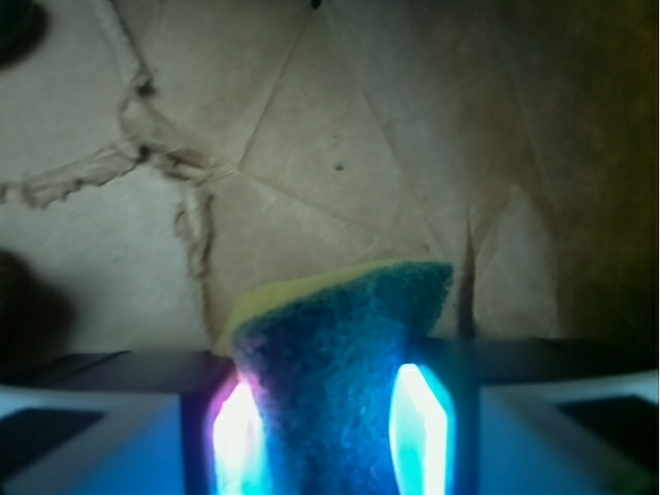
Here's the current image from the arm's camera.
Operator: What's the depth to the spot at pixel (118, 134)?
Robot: 70 millimetres
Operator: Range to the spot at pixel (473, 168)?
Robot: 81 millimetres
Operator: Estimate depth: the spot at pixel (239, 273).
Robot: 74 millimetres
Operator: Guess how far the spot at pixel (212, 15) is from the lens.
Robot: 76 millimetres
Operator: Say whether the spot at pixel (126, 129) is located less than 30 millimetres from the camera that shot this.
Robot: No
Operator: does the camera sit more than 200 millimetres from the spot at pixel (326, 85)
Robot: No
